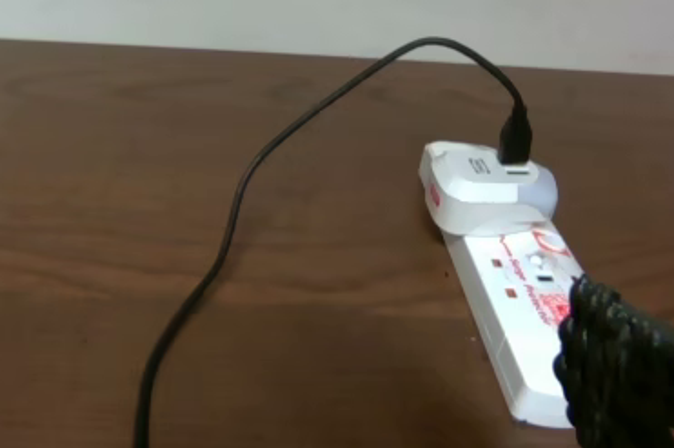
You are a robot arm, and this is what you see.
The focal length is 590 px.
What distance separates the white adapter at (489, 200) from the camera? Report lengths in centimetres. Use a full sentence.
Answer: The depth of the white adapter at (489, 200) is 32.6 cm.
In this picture, the white adapter at (489, 200) is left of the gripper or right? Use a full sentence.
Answer: From the hand's current position, the white adapter at (489, 200) is to the right.
